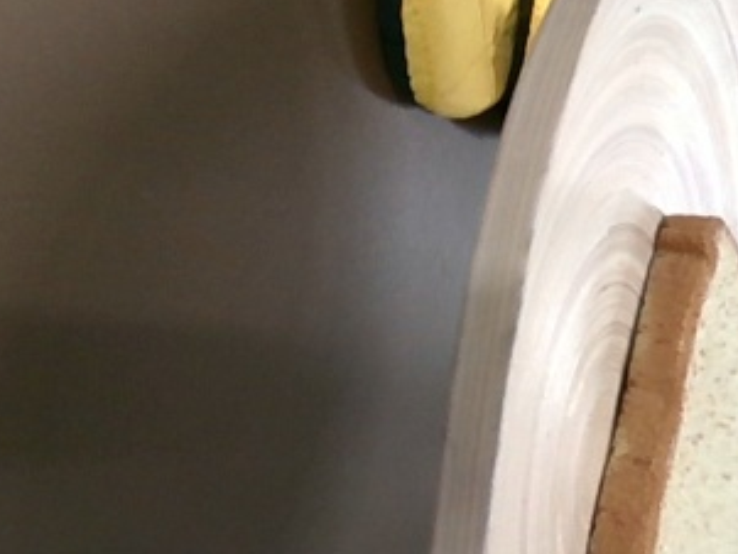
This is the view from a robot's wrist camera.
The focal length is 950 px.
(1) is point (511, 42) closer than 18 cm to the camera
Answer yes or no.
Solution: no
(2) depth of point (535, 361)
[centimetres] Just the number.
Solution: 20.4
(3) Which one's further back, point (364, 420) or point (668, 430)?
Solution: point (364, 420)
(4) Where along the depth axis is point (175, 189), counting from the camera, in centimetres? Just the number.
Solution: 23.3
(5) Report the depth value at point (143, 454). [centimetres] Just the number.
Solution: 24.1
